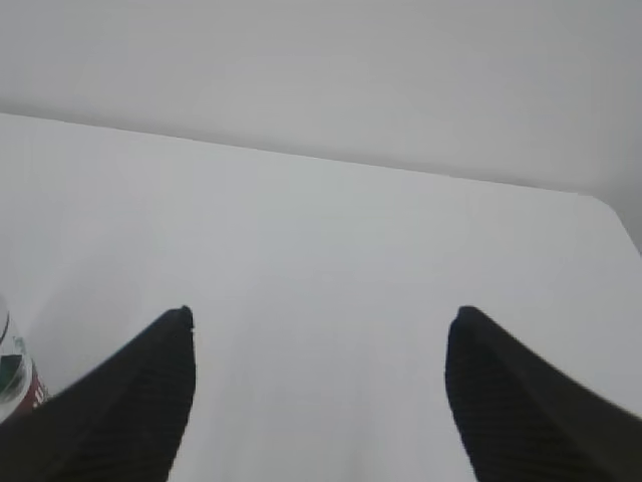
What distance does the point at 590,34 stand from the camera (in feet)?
1.410

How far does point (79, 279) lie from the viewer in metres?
0.376

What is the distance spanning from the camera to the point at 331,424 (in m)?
0.317

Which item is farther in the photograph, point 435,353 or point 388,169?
point 388,169

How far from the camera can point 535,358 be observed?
92mm

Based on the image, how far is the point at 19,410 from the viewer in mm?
221

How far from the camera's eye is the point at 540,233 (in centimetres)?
48.2

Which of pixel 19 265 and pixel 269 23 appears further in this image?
pixel 269 23

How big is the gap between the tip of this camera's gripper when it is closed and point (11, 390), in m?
0.166

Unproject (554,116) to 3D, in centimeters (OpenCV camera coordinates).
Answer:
(22.8, -10.5, 49.1)

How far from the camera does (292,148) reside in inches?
21.36

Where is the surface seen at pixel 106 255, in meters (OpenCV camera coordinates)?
(-0.173, 0.026, 0.396)

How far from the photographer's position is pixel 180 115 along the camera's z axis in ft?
1.722

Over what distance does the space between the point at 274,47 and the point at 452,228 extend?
24.0 cm

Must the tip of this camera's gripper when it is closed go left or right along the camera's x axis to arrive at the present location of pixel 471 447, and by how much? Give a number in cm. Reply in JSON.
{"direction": "right", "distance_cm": 3.3}

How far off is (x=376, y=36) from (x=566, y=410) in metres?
0.421

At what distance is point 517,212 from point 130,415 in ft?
1.573

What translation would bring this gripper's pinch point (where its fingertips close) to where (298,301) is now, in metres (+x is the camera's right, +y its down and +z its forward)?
(-0.018, 0.036, 0.264)

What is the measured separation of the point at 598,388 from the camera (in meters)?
0.361

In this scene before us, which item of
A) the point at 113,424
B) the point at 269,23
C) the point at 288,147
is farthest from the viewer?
the point at 288,147

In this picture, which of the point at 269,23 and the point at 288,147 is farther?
the point at 288,147

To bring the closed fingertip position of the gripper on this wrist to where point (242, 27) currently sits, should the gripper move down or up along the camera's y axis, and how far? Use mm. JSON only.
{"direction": "up", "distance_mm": 204}

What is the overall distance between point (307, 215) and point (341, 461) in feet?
0.727

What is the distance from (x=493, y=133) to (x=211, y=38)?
0.294 metres

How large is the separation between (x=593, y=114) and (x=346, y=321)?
0.324 meters

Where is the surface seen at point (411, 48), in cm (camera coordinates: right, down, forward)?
(8.1, -16.0, 45.3)

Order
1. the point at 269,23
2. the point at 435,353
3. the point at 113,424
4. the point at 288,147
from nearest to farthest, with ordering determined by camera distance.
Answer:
the point at 113,424
the point at 435,353
the point at 269,23
the point at 288,147
